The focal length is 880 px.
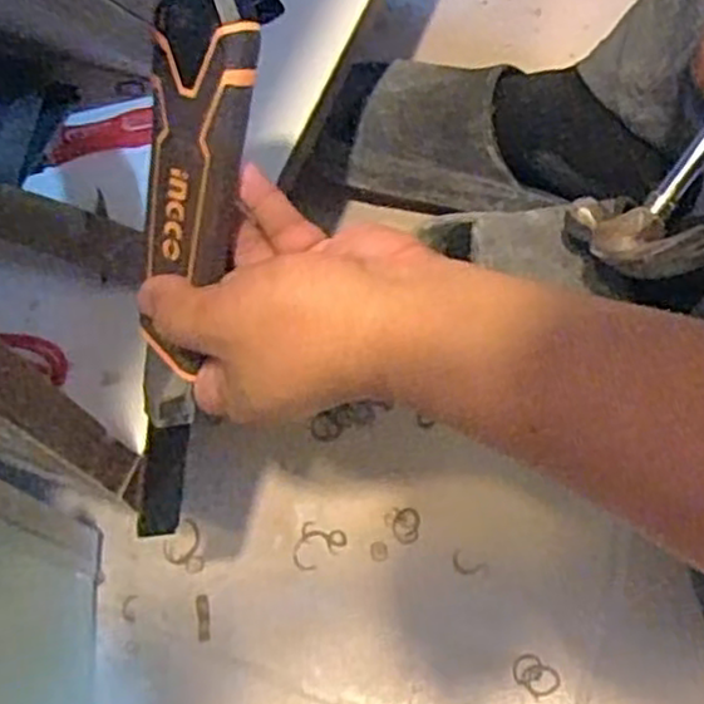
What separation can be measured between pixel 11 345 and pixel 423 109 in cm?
29.8

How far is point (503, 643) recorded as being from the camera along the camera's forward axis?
53.3 centimetres

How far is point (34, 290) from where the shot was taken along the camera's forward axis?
1.516 feet

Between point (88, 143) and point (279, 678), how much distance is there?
1.062 ft

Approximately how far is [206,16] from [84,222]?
0.164 meters

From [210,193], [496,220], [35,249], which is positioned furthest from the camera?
[496,220]

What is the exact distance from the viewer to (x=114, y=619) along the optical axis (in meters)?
0.565

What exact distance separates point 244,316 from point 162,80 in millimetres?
107

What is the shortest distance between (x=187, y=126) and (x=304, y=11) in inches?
8.50

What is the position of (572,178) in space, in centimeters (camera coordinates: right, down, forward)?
(15.1, -11.9, 57.9)

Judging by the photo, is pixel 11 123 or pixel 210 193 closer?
pixel 210 193

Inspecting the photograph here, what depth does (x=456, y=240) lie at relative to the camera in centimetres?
57.5

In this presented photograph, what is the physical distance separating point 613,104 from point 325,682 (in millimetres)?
387

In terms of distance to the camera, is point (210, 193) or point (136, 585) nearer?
point (210, 193)

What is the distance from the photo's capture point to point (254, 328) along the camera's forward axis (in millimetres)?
317

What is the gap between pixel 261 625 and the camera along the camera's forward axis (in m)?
0.555

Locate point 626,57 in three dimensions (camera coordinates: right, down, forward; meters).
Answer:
(0.179, -0.192, 0.537)

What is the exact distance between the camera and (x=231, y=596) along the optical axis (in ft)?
1.843

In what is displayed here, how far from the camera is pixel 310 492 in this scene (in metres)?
0.574

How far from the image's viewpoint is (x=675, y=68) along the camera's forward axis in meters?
0.501

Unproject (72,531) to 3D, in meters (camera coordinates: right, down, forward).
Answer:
(-0.165, 0.103, 0.562)

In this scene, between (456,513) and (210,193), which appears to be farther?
(456,513)

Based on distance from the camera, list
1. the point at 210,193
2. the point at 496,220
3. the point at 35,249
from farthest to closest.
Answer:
the point at 496,220, the point at 35,249, the point at 210,193
